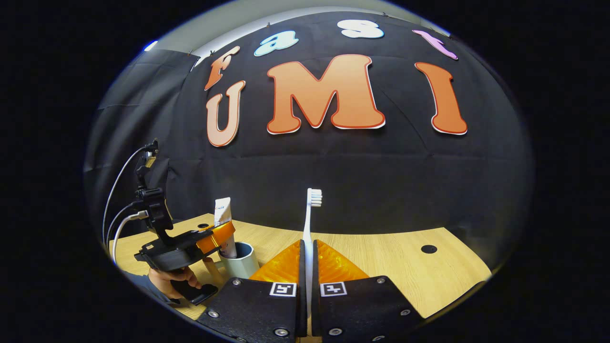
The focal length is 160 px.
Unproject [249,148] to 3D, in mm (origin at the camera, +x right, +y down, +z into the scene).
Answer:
(-206, -111, 523)

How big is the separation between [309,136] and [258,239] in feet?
1.34

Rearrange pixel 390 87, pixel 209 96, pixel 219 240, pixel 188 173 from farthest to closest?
pixel 188 173, pixel 209 96, pixel 390 87, pixel 219 240

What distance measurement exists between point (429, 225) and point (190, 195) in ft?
3.51

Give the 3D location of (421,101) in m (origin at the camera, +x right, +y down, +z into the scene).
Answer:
(0.319, -0.236, 0.284)

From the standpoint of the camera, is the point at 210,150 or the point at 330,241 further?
the point at 210,150

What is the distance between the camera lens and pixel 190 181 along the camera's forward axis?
634 millimetres

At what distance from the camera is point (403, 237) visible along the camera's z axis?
0.38 metres

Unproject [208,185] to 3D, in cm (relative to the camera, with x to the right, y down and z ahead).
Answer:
(-50.0, 5.6, 65.9)

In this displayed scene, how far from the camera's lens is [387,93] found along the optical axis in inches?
12.50

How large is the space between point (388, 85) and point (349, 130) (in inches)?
7.85

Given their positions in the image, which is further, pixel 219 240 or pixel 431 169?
pixel 431 169

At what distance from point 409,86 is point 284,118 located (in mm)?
404

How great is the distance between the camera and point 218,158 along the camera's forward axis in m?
0.60

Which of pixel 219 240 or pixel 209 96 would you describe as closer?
pixel 219 240

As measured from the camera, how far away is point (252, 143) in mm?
514

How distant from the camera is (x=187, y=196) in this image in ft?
2.07

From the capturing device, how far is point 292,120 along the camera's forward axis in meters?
0.44

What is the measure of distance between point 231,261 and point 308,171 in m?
0.35

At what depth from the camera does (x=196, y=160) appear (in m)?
0.64

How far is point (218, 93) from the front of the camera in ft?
1.77

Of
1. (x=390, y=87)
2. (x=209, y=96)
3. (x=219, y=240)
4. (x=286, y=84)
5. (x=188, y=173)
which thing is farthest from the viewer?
(x=188, y=173)

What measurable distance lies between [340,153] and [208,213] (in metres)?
0.74
